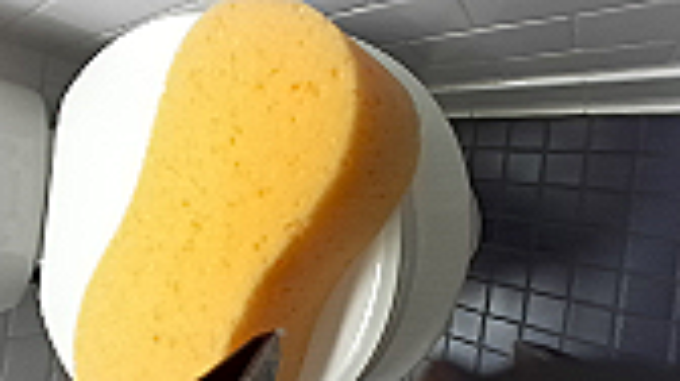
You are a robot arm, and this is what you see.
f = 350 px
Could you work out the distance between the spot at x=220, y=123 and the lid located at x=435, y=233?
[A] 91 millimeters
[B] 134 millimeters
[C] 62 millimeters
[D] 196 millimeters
B
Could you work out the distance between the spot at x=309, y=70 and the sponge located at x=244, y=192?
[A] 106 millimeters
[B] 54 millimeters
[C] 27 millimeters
B
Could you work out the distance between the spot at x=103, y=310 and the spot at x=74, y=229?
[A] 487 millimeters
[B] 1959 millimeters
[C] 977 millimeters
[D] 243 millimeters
D
